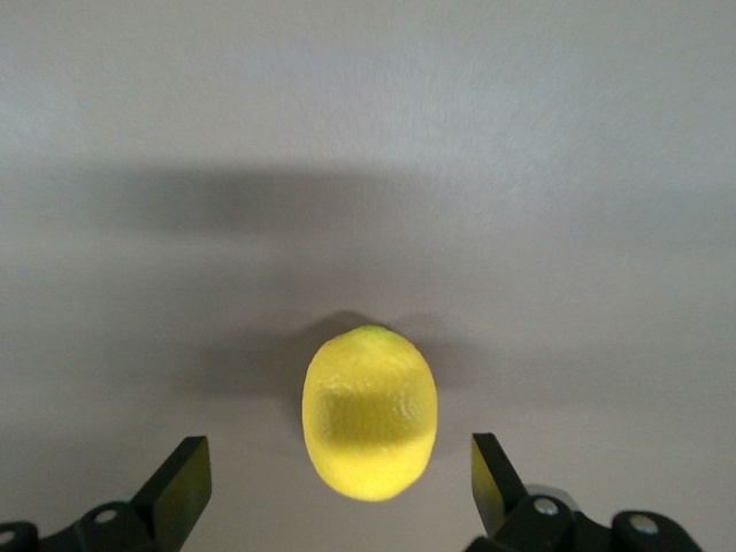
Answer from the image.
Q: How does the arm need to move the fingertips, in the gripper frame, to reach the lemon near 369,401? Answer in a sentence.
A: Go 1.0 centimetres right, 1.6 centimetres up and 0.3 centimetres back.
